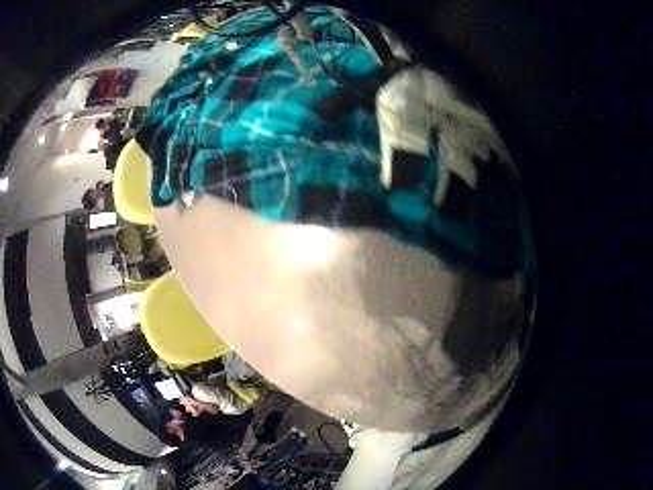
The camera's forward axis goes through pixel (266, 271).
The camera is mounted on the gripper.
Of the point at <231, 397> and the point at <249, 382>, the more distant from the viewpoint is the point at <249, 382>.
The depth at the point at <366, 319> is 0.068 metres.
The point at <192, 143> sits 0.091 metres from the camera.
The segment joining the point at <231, 397> and the point at <366, 319> has a length of 1.260 metres.
